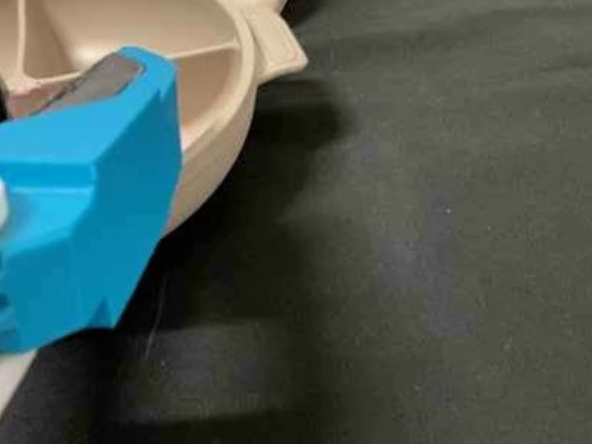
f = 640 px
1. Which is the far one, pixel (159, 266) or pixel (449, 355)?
Pixel (159, 266) is deeper.
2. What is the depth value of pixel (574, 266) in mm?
Somewhere near 211mm.
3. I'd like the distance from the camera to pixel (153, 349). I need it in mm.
Pixel (153, 349) sits about 209mm away.
